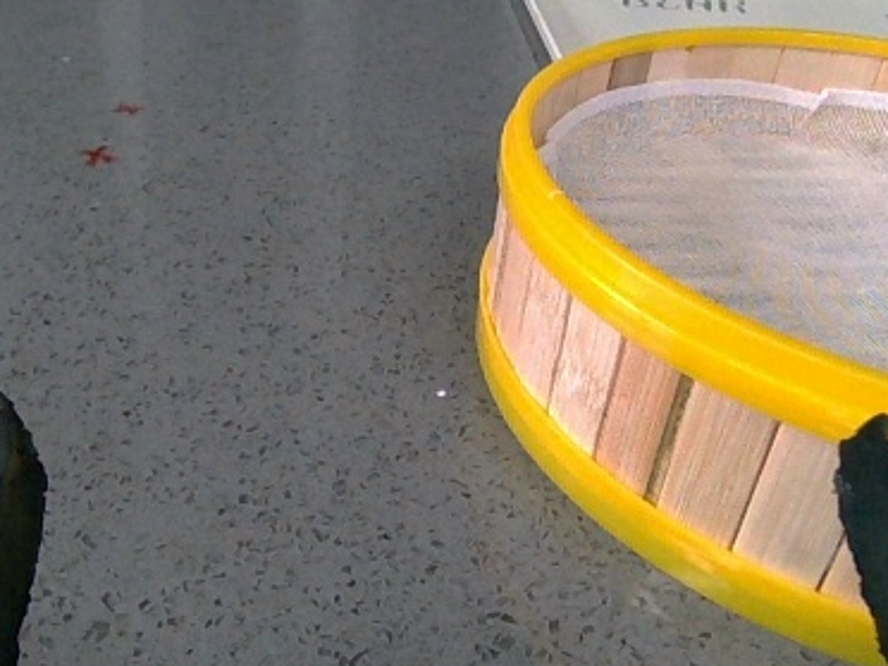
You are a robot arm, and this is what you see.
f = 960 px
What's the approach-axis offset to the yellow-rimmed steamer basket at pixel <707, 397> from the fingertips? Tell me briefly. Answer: 7.5 cm along the approach axis.
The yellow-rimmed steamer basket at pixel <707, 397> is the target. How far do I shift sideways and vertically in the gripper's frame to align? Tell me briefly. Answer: The gripper should go 6.4 cm right and 4.9 cm down.
